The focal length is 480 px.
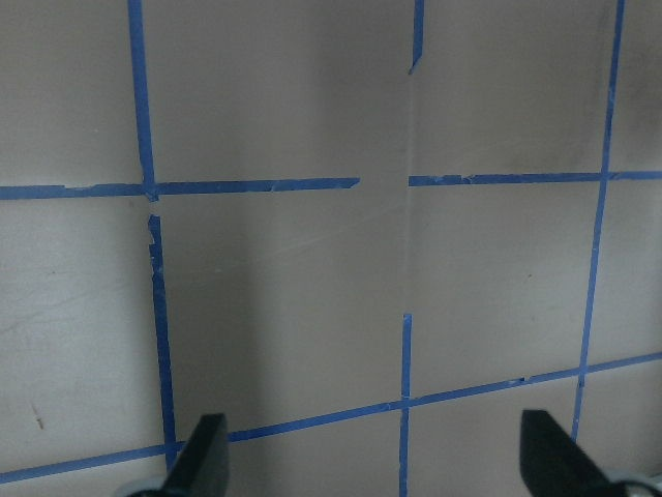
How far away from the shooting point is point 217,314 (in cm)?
43.9

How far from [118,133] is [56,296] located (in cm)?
14.3

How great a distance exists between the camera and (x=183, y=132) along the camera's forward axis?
1.311ft

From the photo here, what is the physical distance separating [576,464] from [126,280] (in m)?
0.376

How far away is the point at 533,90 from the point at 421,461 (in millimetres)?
424

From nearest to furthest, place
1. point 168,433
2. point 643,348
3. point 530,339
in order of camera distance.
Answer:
point 168,433, point 530,339, point 643,348

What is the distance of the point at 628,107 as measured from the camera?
545mm

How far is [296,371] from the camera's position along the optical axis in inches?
18.70

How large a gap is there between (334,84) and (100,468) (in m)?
0.405

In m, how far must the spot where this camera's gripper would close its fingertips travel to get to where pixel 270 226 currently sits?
0.298

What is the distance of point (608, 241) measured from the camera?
0.574 m

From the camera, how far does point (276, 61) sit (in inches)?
16.25

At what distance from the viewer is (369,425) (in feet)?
1.688

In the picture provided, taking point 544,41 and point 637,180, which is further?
point 637,180

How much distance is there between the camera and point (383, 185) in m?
0.467

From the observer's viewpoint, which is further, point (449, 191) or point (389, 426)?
point (389, 426)

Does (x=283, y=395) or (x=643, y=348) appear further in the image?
(x=643, y=348)

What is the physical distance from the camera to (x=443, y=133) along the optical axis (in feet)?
1.563

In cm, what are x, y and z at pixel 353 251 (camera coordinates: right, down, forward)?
(1.9, 0.1, 47.0)

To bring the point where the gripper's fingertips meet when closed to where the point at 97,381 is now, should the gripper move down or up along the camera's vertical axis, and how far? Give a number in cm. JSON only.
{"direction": "down", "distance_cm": 5.6}

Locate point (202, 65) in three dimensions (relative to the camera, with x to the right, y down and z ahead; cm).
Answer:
(-10.8, -15.2, 39.4)

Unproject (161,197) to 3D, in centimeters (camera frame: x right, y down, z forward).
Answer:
(-14.5, -4.5, 40.4)

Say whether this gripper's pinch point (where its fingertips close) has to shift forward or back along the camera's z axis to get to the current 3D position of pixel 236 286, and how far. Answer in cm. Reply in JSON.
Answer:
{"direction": "forward", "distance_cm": 27.9}

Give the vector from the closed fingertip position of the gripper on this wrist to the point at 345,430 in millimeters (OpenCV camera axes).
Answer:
(0, 132, 346)

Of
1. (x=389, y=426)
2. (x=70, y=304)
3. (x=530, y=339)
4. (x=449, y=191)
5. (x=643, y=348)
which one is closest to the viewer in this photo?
(x=70, y=304)

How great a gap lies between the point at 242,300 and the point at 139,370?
4.26 inches

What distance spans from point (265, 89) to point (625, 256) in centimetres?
47.4
